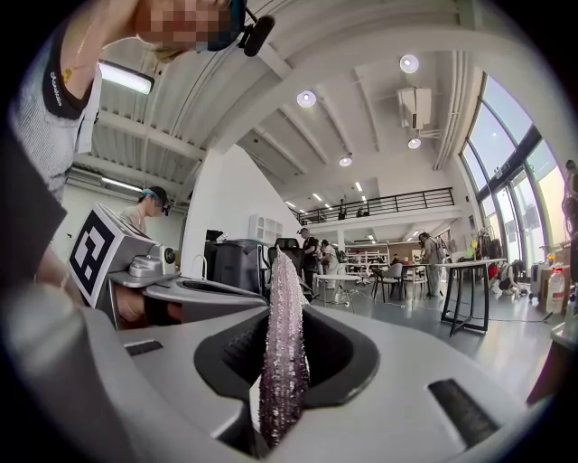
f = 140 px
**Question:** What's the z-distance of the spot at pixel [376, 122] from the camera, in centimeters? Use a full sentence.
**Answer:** The spot at pixel [376, 122] is at a depth of 349.6 centimeters.

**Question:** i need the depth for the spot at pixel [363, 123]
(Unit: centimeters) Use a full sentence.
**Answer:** The distance between the lens and the spot at pixel [363, 123] is 373.3 centimeters.

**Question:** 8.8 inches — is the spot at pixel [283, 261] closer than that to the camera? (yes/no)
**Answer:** Yes.

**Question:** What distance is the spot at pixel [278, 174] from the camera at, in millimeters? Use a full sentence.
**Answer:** The range from the camera to the spot at pixel [278, 174] is 7055 millimeters.

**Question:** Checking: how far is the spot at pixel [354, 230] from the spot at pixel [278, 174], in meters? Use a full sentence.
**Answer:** A string stretched from the spot at pixel [354, 230] to the spot at pixel [278, 174] would measure 4.840 meters.

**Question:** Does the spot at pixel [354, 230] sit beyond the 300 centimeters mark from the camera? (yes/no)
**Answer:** Yes.

